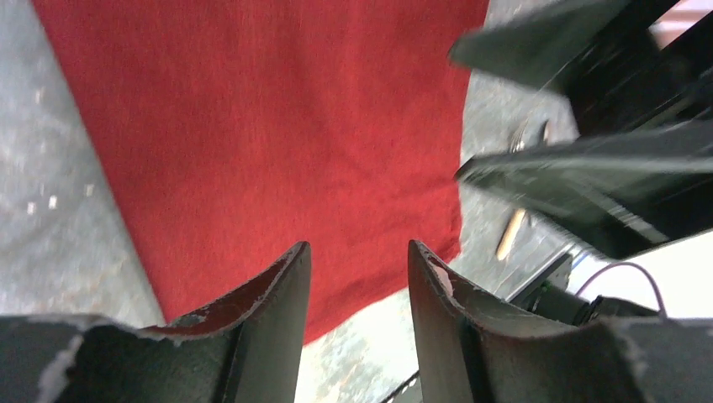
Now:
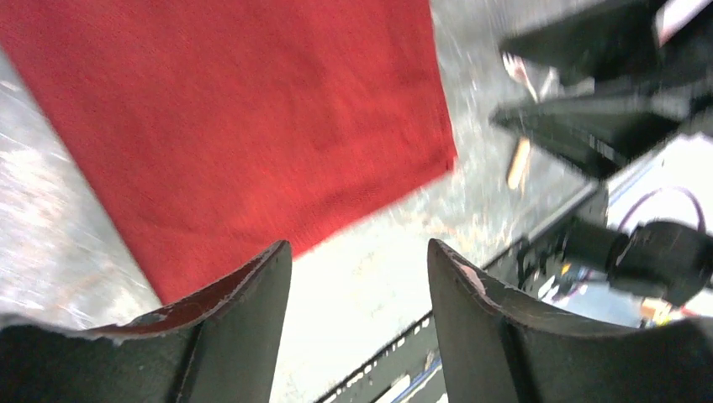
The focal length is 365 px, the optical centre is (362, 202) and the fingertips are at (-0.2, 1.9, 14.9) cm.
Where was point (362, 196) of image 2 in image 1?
[380, 282]
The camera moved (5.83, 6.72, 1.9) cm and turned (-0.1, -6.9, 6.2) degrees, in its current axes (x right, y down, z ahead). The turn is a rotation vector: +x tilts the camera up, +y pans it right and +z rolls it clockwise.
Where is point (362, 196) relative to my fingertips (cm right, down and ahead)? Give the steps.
Match in image 1: (380, 282)
Lens distortion: small
Without the rotation = (380, 282) rotated by (0.1, 6.9, -6.2) degrees = (433, 278)
Shift in y = 278 - 196 = 82 px
Pixels from centre = 278 - 202 = 76 px
Depth = (focal length * move down - pixels from centre * move ahead) / shift = (365 * 6.72 - 76 * 1.9) / 82 = (2452.8 - 144.4) / 82 = 2308.4 / 82 = 28.2 cm
Right of the camera = (x - centre x) * depth / focal length = (362 - 362) * 28.2 / 365 = 0.0 cm
Down from the camera = (y - centre y) * depth / focal length = (196 - 202) * 28.2 / 365 = -0.5 cm
From the fingertips = (right, down, depth) - fingertips = (0.0, -0.5, 28.2) - (-0.2, 1.9, 14.9) = (0.2, -2.4, 13.3) cm
Between the fingers? no
